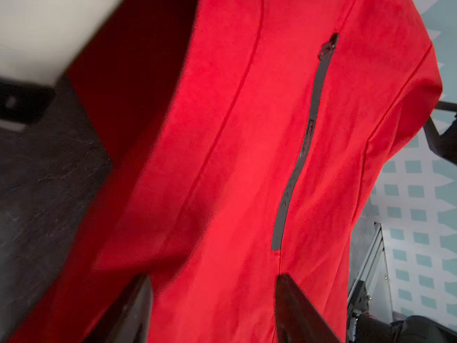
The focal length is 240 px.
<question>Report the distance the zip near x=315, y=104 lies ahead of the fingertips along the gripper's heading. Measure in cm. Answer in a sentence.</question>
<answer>Looking down the gripper's axis, the fingertips are behind the zip near x=315, y=104 by 15 centimetres.</answer>
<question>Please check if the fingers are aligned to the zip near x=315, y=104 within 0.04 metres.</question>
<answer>no</answer>
